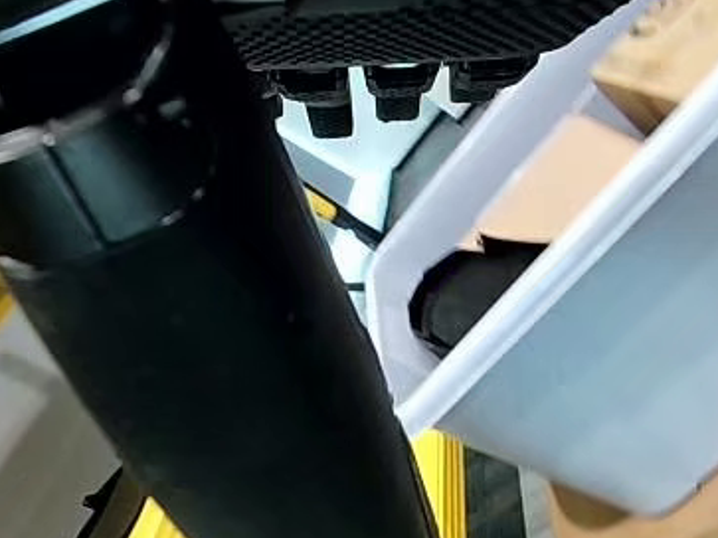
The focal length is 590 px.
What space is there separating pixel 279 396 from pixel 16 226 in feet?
0.10

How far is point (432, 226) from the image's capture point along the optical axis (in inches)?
29.08

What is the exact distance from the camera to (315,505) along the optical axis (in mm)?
69

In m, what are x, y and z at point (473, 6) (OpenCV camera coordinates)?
(0.011, -0.026, 0.060)

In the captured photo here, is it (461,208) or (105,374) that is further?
(461,208)

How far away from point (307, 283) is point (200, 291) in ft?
0.04

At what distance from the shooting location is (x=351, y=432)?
67 millimetres

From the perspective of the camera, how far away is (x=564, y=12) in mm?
63

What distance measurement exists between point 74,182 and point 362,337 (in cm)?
3.5

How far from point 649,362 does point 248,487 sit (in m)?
0.44

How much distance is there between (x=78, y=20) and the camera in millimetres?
48

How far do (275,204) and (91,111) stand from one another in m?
0.02

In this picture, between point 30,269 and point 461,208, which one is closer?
point 30,269

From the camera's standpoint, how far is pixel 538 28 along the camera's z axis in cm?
6.7

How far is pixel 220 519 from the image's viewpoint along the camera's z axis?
6.8 centimetres

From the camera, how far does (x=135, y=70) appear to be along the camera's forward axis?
0.162ft

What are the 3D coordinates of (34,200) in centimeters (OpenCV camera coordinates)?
(-2.8, -0.6, 5.1)

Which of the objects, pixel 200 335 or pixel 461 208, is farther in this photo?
pixel 461 208

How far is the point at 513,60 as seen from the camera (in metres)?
0.10

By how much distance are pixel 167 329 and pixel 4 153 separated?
0.02 meters

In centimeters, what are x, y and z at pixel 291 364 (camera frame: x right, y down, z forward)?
(-0.7, 1.0, 6.1)
